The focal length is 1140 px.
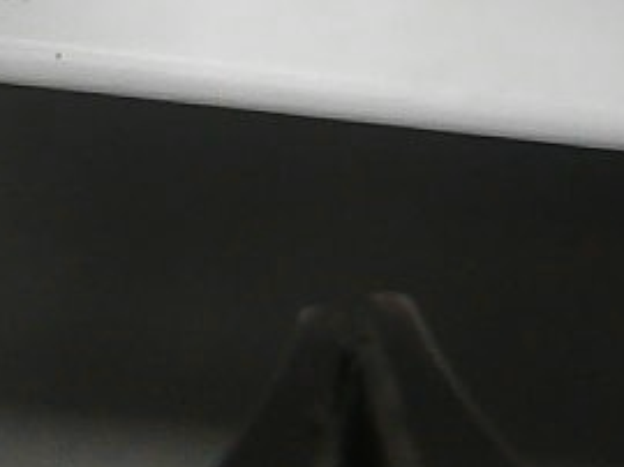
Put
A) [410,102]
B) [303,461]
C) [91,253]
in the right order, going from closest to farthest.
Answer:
[303,461]
[410,102]
[91,253]

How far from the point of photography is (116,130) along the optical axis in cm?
111.8

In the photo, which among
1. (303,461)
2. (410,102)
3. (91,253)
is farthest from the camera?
(91,253)

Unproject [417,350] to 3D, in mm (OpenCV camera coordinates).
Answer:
(9, 10, 101)

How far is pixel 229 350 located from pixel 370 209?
188 mm

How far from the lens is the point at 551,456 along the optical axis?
1055 mm

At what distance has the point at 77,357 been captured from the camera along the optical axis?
107.9 cm

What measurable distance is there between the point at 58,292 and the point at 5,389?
0.096 m

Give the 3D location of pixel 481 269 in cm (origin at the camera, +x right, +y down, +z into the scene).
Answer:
(16.2, 3.4, 109.2)

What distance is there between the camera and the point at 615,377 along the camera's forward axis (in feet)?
3.500

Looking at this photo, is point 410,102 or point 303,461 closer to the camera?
point 303,461

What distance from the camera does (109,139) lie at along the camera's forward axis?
111.6 cm

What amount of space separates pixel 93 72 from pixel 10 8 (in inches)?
1.40

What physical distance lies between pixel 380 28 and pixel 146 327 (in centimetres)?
74.6

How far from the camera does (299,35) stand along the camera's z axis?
14.74 inches

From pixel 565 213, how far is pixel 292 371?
1032 mm

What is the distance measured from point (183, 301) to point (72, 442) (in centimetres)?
15.5

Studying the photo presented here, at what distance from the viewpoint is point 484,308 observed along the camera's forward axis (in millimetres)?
1083

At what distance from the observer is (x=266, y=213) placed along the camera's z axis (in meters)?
1.108

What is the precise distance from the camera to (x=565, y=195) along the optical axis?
3.618ft

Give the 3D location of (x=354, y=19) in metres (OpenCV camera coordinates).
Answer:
(0.014, -0.071, 0.376)

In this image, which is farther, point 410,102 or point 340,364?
point 410,102
